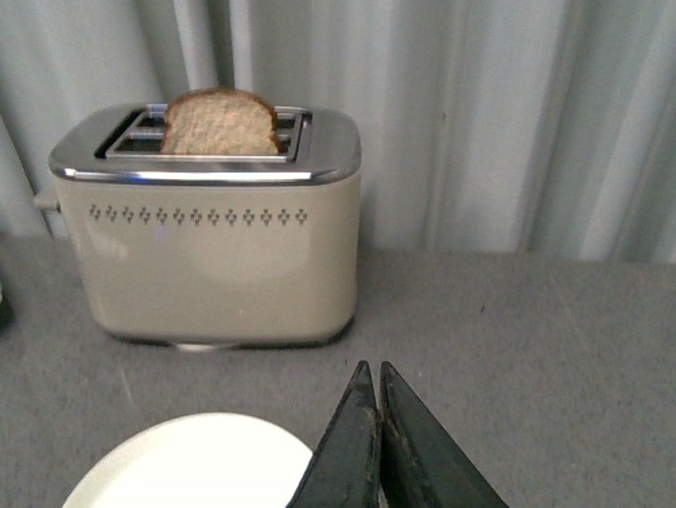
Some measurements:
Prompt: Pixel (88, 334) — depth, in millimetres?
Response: About 509 mm from the camera.

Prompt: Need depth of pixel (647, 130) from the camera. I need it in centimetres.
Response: Somewhere near 56.4 cm.

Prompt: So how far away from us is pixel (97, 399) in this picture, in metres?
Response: About 0.442 m.

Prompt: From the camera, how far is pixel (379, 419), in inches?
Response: 3.3 in from the camera.

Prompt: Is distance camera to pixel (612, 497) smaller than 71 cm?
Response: Yes

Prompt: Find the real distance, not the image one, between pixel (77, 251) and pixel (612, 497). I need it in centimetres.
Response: Just about 44.9 cm.

